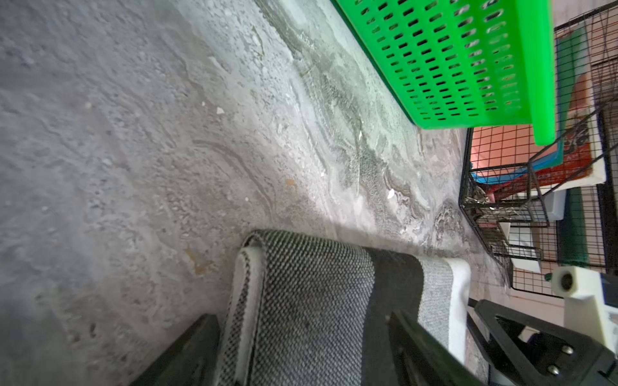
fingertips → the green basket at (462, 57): 17.8cm
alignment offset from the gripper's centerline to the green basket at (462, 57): right: 10.4cm / up: 10.1cm
